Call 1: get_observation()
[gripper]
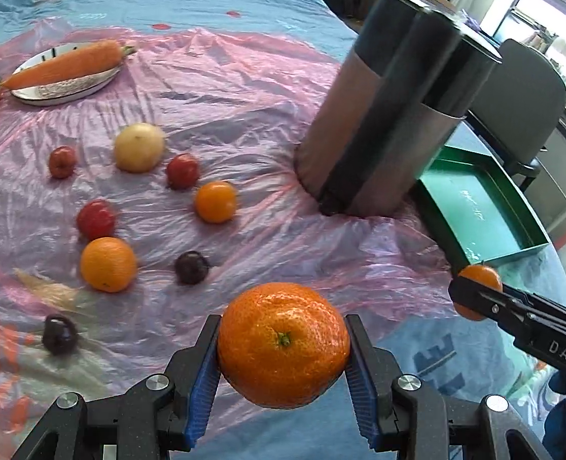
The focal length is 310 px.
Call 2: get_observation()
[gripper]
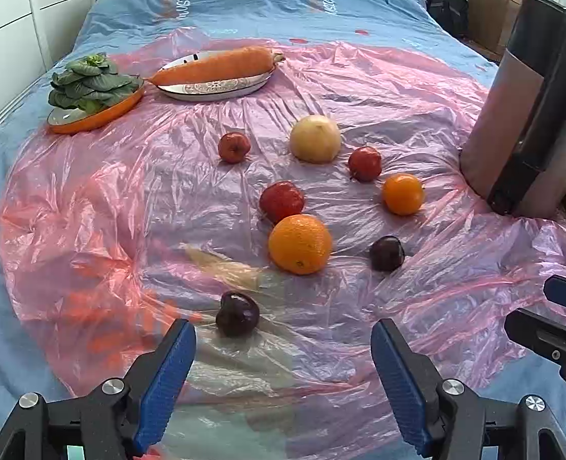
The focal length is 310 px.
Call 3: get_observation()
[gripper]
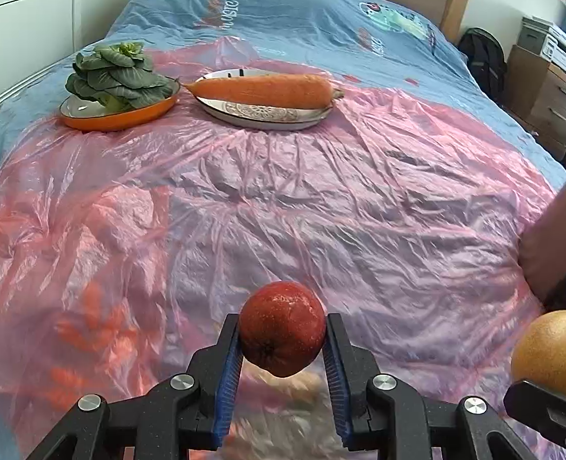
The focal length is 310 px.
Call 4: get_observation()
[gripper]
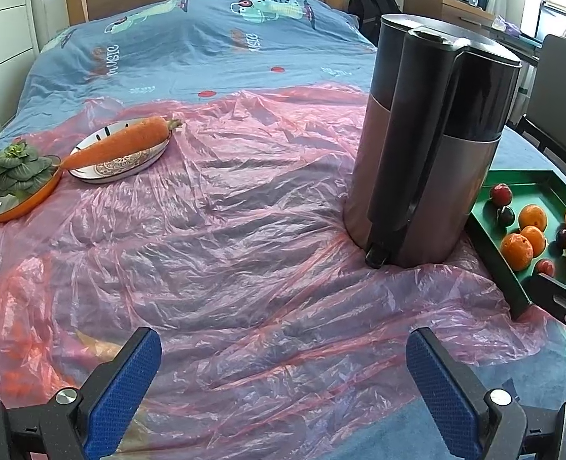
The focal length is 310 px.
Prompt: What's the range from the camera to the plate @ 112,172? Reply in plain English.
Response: The distance from the camera to the plate @ 112,172 is 417 mm.

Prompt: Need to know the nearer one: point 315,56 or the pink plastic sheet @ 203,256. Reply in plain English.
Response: Between point 315,56 and the pink plastic sheet @ 203,256, the one more in the foreground is the pink plastic sheet @ 203,256.

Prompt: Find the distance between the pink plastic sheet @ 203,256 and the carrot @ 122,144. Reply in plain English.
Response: The segment joining the pink plastic sheet @ 203,256 and the carrot @ 122,144 has a length of 267 mm.

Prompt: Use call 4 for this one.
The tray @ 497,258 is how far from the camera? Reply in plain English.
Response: The distance between the lens and the tray @ 497,258 is 287 mm.

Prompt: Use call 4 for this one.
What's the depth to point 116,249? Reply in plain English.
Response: In camera coordinates, point 116,249 has a depth of 315 mm.

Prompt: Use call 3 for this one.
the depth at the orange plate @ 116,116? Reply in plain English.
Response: The orange plate @ 116,116 lies at roughly 302 mm from the camera.

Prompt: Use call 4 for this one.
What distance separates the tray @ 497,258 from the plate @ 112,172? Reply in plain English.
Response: The direct distance between the tray @ 497,258 and the plate @ 112,172 works out to 528 mm.

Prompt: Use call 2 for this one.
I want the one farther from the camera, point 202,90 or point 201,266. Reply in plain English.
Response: Checking point 202,90 against point 201,266, the farther from the camera turns out to be point 202,90.

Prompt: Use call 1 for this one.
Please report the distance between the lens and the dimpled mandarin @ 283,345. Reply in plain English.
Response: The dimpled mandarin @ 283,345 is at a depth of 85 mm.

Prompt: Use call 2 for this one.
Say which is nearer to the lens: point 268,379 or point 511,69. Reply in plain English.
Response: Between point 268,379 and point 511,69, the one more in the foreground is point 268,379.

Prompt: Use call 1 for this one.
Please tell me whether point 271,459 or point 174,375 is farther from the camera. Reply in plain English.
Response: Of the two, point 271,459 and point 174,375, the farther is point 271,459.

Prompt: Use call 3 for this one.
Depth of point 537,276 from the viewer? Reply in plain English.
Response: The camera is separated from point 537,276 by 245 mm.

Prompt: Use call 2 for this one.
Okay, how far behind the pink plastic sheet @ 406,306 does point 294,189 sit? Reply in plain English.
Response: Compared with the pink plastic sheet @ 406,306, point 294,189 is farther from the lens by 47 mm.

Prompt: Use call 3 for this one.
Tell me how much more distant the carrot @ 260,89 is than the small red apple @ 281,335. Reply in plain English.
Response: The depth of the carrot @ 260,89 exceeds that of the small red apple @ 281,335 by 266 mm.

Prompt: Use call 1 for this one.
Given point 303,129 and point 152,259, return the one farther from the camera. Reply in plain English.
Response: From the camera's viewpoint, the farther of point 303,129 and point 152,259 is point 303,129.

